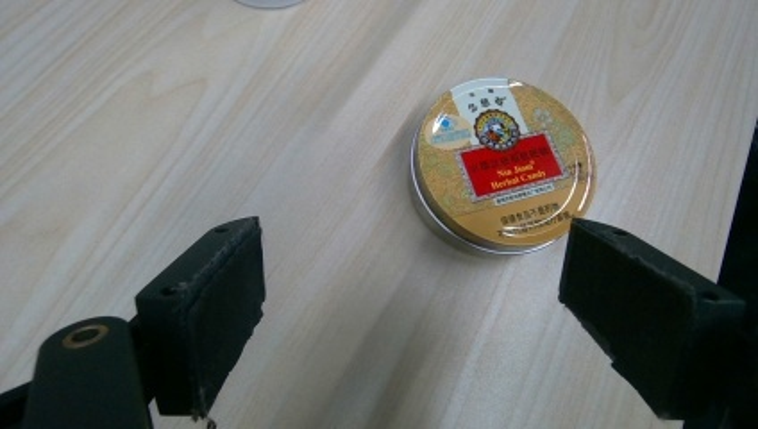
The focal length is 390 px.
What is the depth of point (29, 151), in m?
0.153
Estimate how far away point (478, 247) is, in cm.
14.4
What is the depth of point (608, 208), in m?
0.172
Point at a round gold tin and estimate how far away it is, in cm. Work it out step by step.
Location: (503, 163)
Edge pixels: (412, 166), (592, 166)
Apparent size = 592 − 412 = 180 px
True size ≈ 7.0 cm
Distance from the camera = focal length × true size / apparent size = 390 × 7.0 / 180 = 15.2 cm
